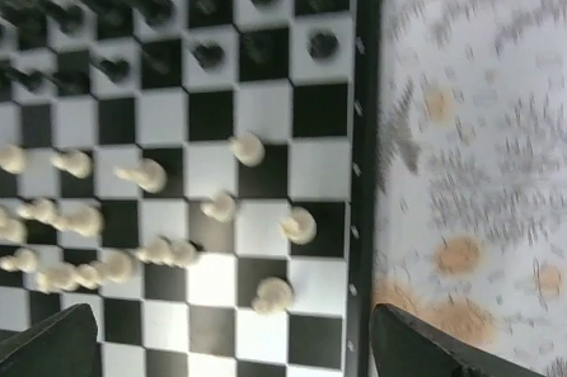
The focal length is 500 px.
To keep clear of the cream-white pawn seen at (73, 161), which way should the gripper head, right or left, from the camera's view?
right
Counting pixel columns from the left edge, does the cream-white pawn seen at (73, 161) come after the middle column?
no
